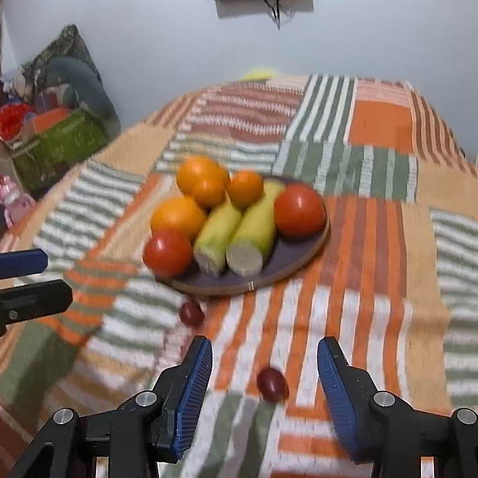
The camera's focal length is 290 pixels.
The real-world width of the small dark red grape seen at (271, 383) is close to 2 cm.
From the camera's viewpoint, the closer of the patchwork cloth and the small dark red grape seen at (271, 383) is the small dark red grape.
